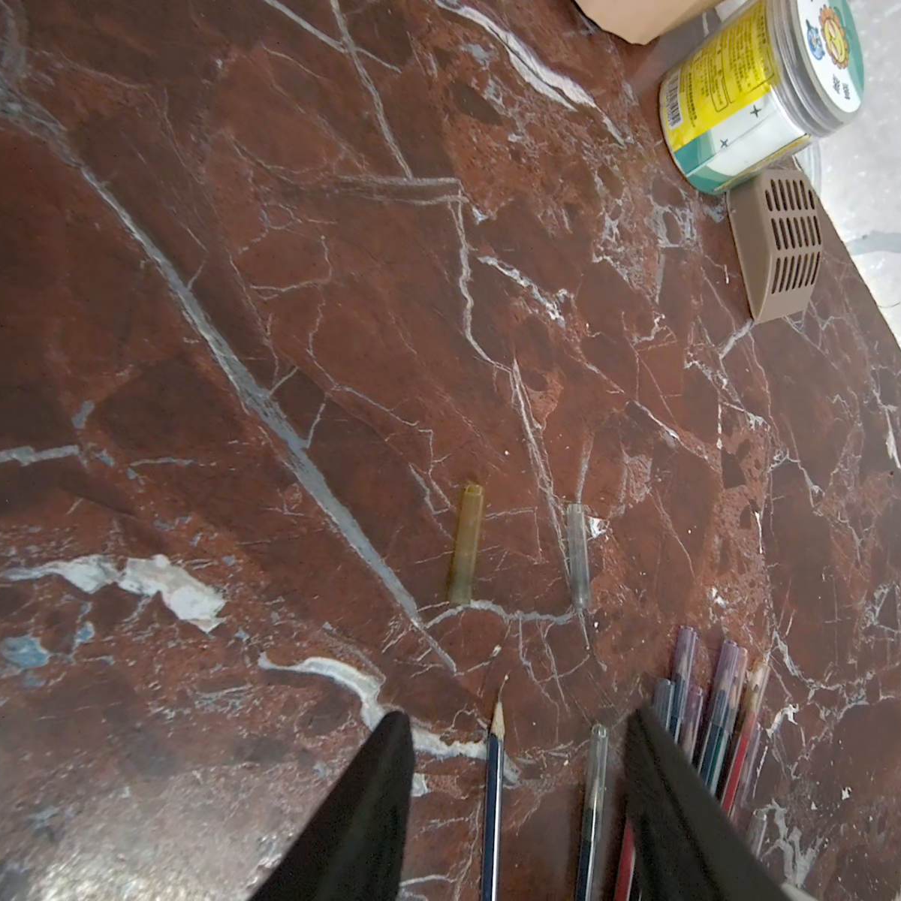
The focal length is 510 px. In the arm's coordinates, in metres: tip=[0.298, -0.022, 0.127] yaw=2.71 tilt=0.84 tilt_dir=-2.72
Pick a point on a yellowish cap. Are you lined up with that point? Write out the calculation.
Yellowish cap: at (467, 546)
Spot straight below the gripper: (335, 626)
Gap right in the image ~ 0.052 m
Gap up in the image ~ 0.026 m
Image right, in the arm's axes = (cos(yaw), sin(yaw)) = (cos(2.71), sin(2.71)) = (-0.908, 0.418)
Image up, in the arm's axes = (-sin(yaw), cos(yaw)) = (-0.418, -0.908)
Move = gap right * image right + gap up * image up = 0.052 * (-0.908, 0.418) + 0.026 * (-0.418, -0.908) = (-0.058, -0.002) m
New position = tip + move = (0.298, -0.022) + (-0.058, -0.002) = (0.240, -0.024) m
Distance to move = sqrt((-0.058)**2 + (-0.002)**2) = 0.058 m
Lined up (within 0.02 m)? 0.058 >= 0.02, so no
